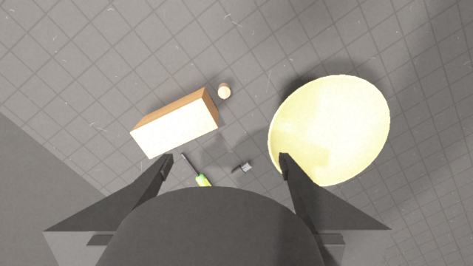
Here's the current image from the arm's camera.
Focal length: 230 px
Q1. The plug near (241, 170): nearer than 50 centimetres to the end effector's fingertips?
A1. Yes.

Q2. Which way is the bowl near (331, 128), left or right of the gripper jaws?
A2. Right.

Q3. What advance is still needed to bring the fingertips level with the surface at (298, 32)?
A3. About 19.7 centimetres.

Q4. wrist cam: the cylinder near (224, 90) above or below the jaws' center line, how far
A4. 0.8 centimetres up.

